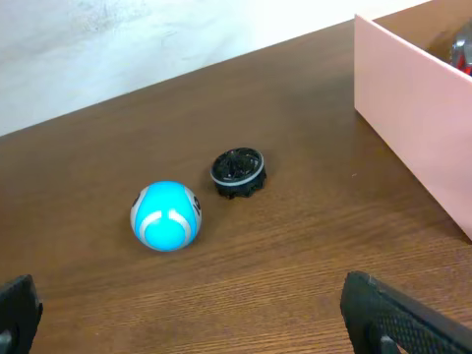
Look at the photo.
Does the width of the ball exceed 30 millimeters? Answer yes or no. yes
How far off is the ball from whoever took this picture in mm? About 250 millimeters.
